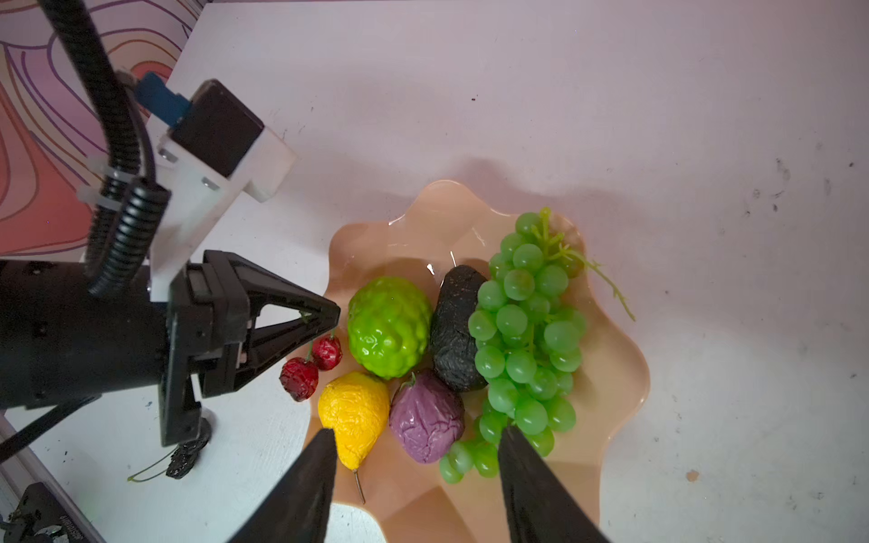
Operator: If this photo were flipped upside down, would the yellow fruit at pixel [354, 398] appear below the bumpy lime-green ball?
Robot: no
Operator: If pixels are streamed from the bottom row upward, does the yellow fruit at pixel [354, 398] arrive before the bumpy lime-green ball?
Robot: yes
